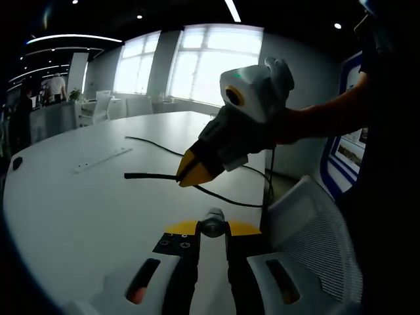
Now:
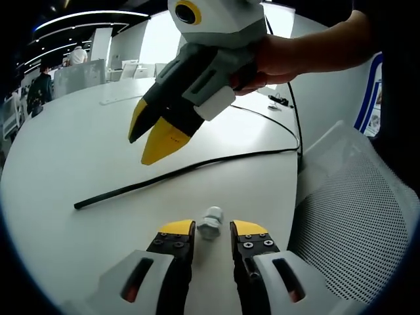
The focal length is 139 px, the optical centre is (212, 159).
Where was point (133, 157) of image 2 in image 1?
[116, 252]
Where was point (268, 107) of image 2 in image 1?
hidden
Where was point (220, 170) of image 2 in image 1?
hidden
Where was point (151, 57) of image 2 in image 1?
[124, 86]
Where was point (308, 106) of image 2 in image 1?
hidden
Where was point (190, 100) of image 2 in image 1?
moved
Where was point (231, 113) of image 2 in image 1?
hidden
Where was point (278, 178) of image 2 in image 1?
hidden
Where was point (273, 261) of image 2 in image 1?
on the gripper
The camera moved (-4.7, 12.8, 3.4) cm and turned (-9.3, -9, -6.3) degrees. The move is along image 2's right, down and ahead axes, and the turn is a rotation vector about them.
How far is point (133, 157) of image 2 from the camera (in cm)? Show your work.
Same point in image 1: (116, 252)
Lens distortion: too large to triangulate
Depth ≈ 18.8 cm
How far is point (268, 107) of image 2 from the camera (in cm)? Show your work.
Same point in image 1: hidden, so can't triangulate
Depth ≈ 83.8 cm
